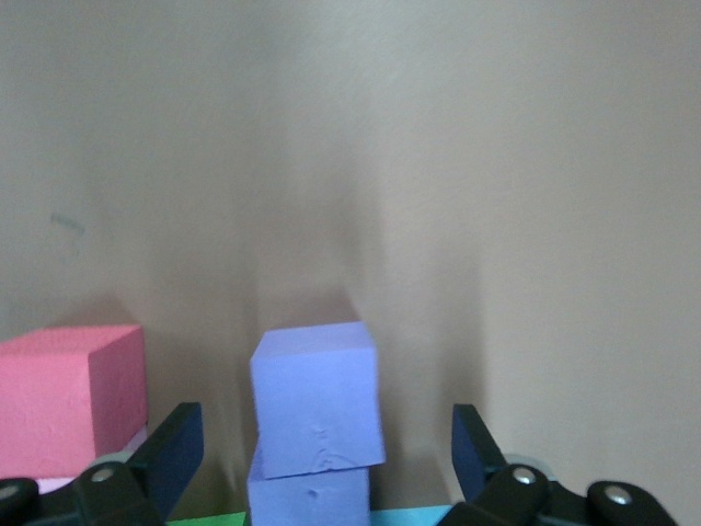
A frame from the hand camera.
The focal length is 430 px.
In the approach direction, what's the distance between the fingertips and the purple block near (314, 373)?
3.5 cm.
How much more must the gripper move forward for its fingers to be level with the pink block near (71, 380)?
3.0 cm.
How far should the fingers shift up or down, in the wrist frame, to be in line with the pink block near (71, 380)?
Up: 0.8 cm.
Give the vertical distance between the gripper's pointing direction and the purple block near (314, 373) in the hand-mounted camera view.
Up: 1.0 cm.
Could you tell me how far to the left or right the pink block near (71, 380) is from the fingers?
Left: 12.0 cm.
